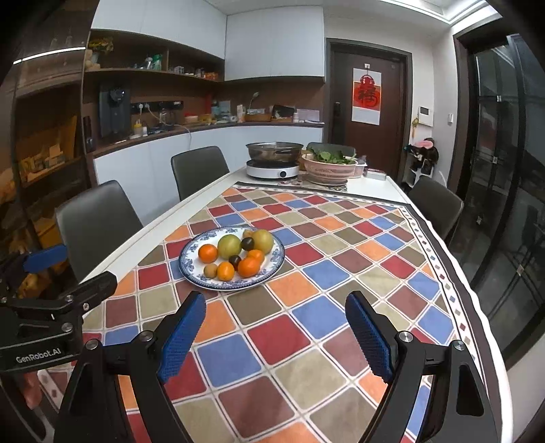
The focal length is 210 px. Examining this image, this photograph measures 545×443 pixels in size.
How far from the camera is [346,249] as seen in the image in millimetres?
456

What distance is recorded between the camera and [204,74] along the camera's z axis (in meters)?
1.635

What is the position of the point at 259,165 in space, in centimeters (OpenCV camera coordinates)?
(-7.3, -30.6, 89.3)

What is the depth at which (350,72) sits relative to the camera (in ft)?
5.693

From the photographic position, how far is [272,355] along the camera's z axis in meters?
0.245

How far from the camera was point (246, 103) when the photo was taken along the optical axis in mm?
2029

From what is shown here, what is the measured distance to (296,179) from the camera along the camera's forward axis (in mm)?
929

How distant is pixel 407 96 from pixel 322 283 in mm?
2378

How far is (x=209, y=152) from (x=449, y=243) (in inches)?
85.06

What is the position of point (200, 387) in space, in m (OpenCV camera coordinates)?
(-0.092, 0.188, 0.195)

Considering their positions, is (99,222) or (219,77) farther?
(219,77)

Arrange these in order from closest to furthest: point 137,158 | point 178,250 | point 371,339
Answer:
point 371,339, point 178,250, point 137,158

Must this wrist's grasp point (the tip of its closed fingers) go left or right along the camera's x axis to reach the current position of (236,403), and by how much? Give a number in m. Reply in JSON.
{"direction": "left", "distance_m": 0.047}

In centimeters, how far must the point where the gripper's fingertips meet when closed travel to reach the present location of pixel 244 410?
17.4

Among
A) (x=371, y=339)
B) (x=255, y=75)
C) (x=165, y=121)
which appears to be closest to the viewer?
(x=371, y=339)

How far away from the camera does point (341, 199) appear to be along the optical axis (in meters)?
0.728

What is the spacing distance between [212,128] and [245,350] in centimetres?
174.7

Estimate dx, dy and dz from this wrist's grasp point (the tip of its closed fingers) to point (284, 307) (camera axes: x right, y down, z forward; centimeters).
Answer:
(1.3, 7.8, 18.9)

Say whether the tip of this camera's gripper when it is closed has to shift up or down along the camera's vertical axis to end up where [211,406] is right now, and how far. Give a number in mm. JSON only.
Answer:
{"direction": "down", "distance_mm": 163}

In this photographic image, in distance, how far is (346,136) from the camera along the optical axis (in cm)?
213.7

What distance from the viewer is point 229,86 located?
6.389 feet

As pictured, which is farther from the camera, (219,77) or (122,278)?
(219,77)

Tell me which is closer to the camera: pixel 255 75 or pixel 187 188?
pixel 187 188

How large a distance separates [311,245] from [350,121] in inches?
85.97

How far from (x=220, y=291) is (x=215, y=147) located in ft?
3.286

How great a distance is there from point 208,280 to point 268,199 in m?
0.426

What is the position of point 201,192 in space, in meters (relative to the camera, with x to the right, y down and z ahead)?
(-0.292, -0.165, 0.776)
